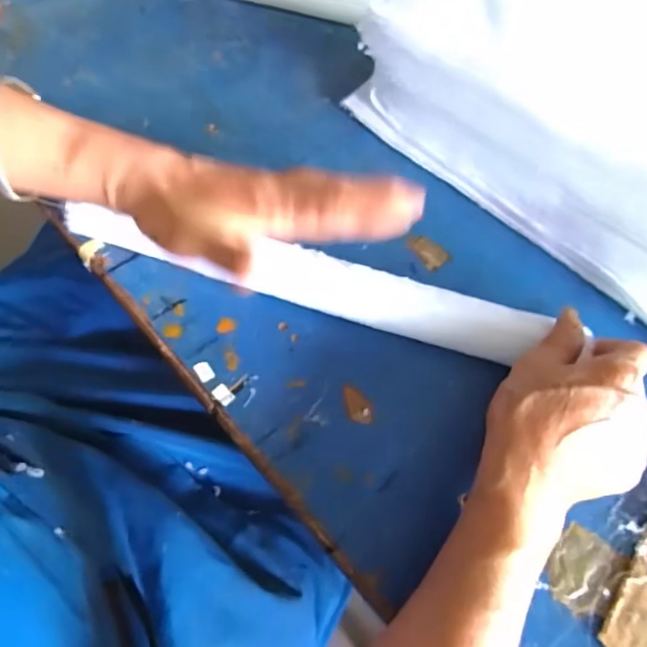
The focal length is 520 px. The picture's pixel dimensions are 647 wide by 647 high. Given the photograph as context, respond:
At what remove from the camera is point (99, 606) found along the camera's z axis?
0.270 m

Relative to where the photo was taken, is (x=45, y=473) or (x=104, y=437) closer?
(x=45, y=473)

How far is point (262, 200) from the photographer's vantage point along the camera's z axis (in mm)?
279

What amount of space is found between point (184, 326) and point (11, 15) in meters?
0.328

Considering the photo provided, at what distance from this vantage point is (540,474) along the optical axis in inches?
9.73

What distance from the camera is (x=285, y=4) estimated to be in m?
0.456

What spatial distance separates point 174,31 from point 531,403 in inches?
15.88

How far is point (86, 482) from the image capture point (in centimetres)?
32.7

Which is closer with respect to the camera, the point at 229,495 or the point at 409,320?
the point at 409,320

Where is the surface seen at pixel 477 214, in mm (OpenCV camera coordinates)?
(111, -78, 378)

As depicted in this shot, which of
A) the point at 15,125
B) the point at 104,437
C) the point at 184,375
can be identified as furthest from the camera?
the point at 104,437

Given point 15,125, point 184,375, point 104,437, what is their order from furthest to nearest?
point 104,437, point 184,375, point 15,125

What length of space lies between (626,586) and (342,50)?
42.8cm

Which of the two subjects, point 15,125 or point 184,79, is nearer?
point 15,125

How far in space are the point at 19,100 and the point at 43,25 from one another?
219 mm

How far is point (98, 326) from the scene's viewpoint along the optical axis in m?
0.471

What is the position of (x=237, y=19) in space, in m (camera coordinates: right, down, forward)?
(-0.074, -0.262, 0.452)

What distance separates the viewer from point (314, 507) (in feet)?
0.933

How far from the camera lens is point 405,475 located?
11.53 inches

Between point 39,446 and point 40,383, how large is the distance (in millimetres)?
67

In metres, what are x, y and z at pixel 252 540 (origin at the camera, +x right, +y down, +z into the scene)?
(-0.054, 0.166, 0.400)

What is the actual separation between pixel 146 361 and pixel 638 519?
1.246 feet

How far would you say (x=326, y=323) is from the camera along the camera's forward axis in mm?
328
